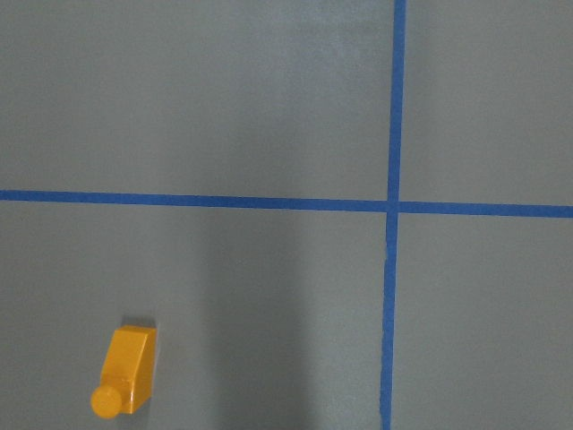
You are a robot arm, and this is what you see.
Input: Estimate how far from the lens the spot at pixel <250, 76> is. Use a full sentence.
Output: The range from the camera to the spot at pixel <250, 76> is 37.3 cm.
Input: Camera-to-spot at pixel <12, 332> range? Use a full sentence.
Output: The camera depth at the spot at pixel <12, 332> is 39.3 cm.
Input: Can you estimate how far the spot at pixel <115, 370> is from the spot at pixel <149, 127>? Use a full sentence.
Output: The direct distance between the spot at pixel <149, 127> and the spot at pixel <115, 370> works out to 21.4 cm.
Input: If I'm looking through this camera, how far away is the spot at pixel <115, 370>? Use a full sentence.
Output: The spot at pixel <115, 370> is at a depth of 34.6 cm.
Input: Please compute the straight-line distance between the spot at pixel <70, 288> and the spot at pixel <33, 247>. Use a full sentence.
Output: A string stretched from the spot at pixel <70, 288> to the spot at pixel <33, 247> would measure 5.3 cm.
